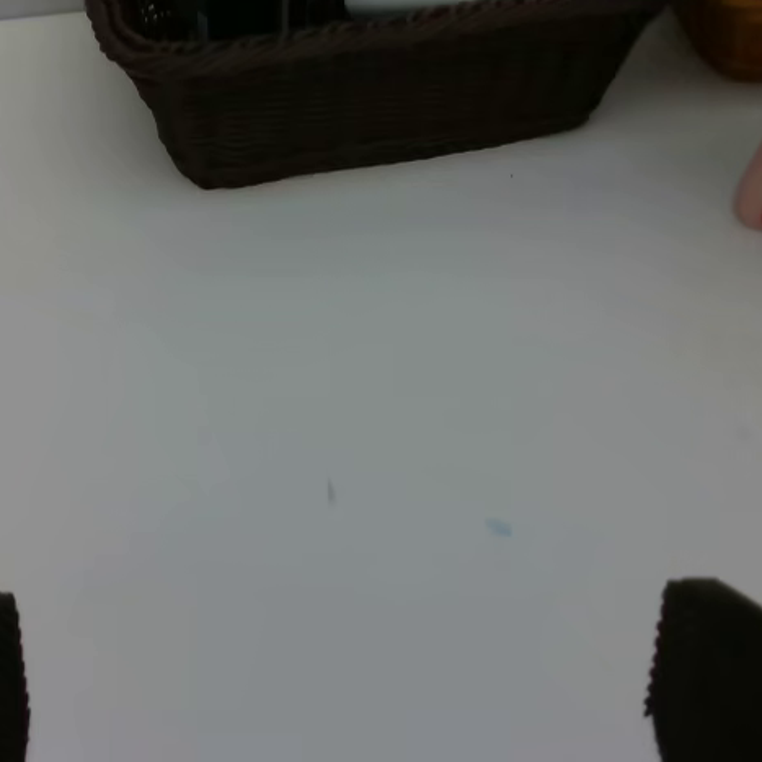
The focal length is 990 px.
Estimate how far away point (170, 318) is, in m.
0.491
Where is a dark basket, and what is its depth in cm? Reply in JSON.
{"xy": [384, 93], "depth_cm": 50.2}
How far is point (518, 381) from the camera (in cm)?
47.1
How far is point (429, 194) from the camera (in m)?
0.545
